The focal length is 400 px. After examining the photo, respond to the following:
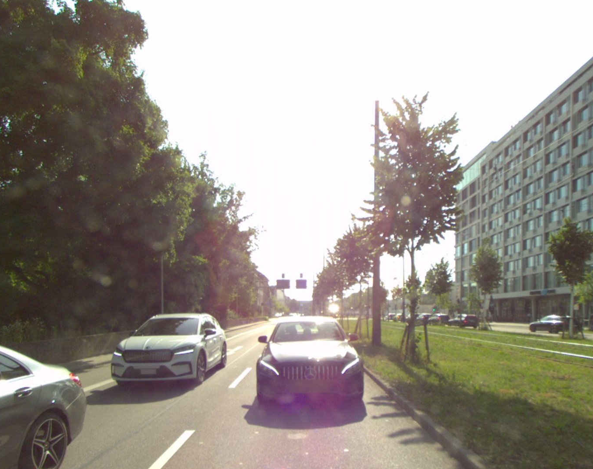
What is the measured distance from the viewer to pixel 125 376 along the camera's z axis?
7.60m

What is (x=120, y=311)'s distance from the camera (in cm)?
2009

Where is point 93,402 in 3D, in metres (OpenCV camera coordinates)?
(-4.01, 3.26, 7.35)

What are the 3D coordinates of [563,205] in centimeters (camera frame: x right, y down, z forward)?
(3572, -362, 5474)

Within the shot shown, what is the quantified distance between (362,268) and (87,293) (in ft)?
44.0

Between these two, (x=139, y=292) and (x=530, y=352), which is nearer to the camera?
(x=530, y=352)

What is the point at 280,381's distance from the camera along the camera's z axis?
5.88m

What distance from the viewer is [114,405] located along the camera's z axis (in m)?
7.05

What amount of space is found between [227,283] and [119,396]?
3838 centimetres

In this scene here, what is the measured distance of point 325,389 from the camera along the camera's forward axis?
5.85 meters

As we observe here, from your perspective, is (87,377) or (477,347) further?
(477,347)

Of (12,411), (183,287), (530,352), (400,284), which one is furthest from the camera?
(400,284)

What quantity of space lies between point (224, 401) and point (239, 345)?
13565 millimetres

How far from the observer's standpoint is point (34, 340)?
11462 millimetres

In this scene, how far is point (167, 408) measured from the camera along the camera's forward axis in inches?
266

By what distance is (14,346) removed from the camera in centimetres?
1075

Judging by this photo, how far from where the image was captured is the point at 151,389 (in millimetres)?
8466

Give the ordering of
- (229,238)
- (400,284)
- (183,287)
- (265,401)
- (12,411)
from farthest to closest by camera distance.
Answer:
(400,284)
(229,238)
(183,287)
(265,401)
(12,411)

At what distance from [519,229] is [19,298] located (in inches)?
2742

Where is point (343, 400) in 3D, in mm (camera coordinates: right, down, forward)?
(721, 2570, 5843)

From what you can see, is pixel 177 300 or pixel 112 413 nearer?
pixel 112 413

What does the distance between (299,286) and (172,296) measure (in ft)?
135

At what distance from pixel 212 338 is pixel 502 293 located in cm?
7063
